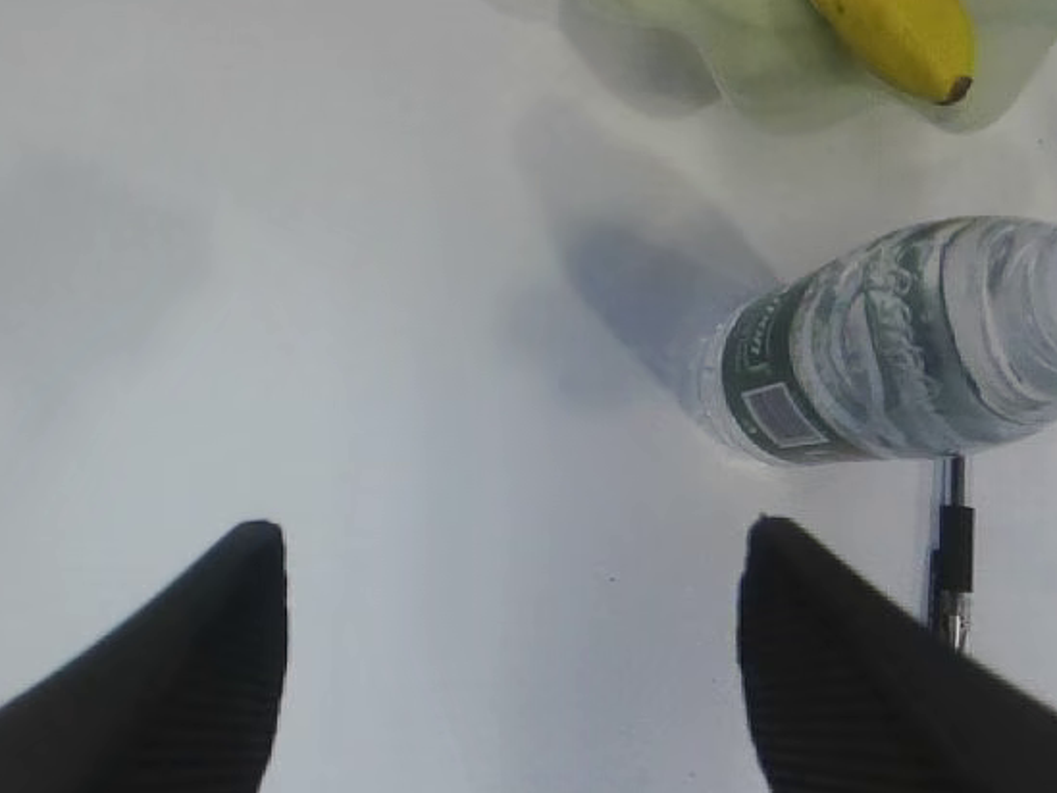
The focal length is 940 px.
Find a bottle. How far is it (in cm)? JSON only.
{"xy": [948, 339], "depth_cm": 21.3}
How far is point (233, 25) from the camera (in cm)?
33.4
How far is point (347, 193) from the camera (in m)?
0.331
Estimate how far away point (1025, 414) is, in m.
0.211
